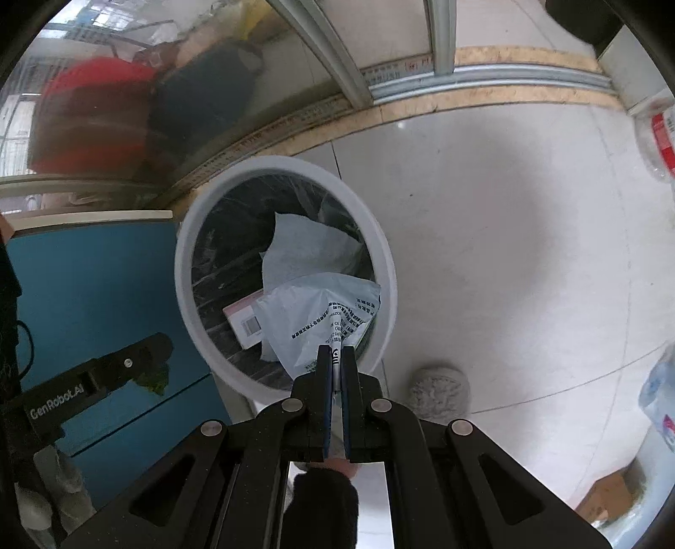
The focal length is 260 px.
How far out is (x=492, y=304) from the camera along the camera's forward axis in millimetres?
389

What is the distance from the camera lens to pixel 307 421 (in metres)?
0.070

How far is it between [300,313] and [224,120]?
1.384 ft

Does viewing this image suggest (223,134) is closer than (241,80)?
No

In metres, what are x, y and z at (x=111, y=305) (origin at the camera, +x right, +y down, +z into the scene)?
(-0.375, 0.030, 0.319)

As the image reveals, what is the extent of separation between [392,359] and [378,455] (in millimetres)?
421

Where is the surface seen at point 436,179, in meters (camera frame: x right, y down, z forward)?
(0.170, -0.181, 0.388)

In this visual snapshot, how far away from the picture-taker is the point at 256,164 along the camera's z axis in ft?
0.703

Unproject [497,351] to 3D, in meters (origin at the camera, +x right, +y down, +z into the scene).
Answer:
(0.291, 0.113, 0.395)

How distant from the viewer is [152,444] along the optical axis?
0.321 metres

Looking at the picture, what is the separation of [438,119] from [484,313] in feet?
1.135

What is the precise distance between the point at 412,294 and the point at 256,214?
28.2 cm

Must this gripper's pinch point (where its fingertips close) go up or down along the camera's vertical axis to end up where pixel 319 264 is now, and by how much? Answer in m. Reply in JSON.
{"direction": "up", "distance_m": 0.062}

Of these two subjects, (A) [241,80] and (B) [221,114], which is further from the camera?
(B) [221,114]

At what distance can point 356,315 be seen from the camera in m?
0.140

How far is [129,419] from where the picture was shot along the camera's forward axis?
0.973ft

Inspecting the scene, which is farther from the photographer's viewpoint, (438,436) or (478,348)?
(478,348)

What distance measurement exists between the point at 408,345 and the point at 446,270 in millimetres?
147

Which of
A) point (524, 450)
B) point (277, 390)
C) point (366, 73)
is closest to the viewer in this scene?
point (277, 390)

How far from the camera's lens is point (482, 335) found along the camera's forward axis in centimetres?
40.2

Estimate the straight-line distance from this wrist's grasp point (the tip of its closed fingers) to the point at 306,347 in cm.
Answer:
2.0

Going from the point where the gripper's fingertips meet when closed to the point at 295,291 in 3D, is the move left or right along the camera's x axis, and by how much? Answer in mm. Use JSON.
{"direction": "left", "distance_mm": 24}

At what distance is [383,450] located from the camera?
0.199ft

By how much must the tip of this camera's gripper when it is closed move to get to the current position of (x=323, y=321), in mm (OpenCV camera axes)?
(-7, -19, 11)

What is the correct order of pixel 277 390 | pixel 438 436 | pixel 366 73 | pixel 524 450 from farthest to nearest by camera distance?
1. pixel 524 450
2. pixel 366 73
3. pixel 277 390
4. pixel 438 436

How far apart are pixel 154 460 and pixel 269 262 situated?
0.429m

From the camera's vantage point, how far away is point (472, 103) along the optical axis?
0.334m
